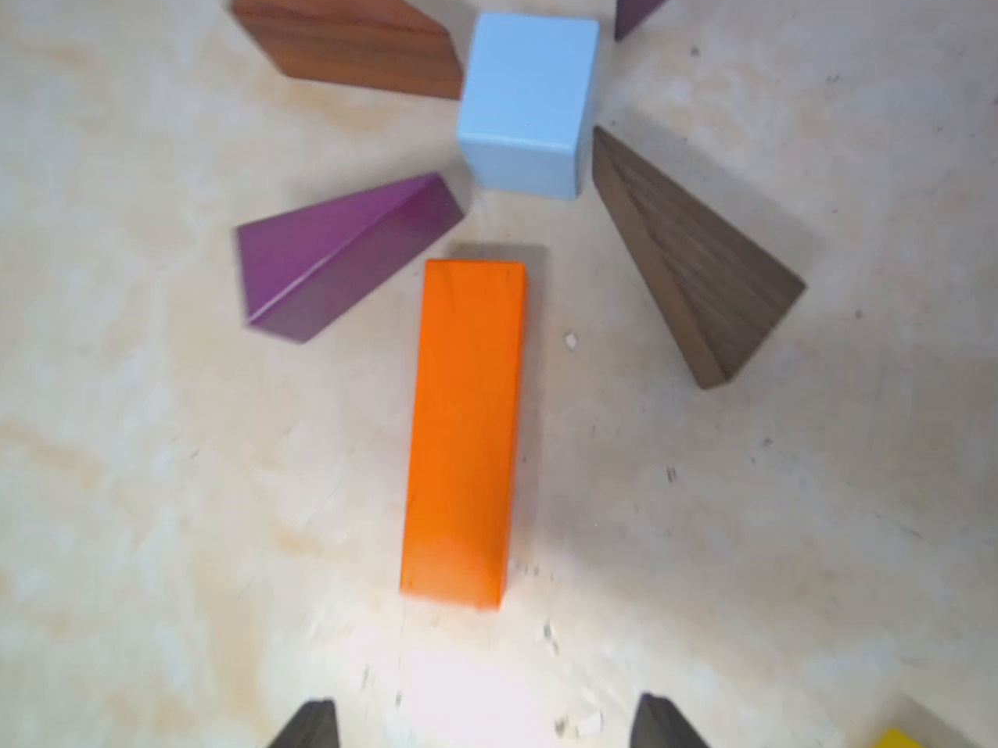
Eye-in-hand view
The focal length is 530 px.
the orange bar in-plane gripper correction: Left by 0.3 inches, up by 0.9 inches.
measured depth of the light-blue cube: 4.8 inches.
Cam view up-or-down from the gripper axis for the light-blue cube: Up.
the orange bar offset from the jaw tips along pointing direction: 2.2 inches.
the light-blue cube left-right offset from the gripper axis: Right by 0.3 inches.
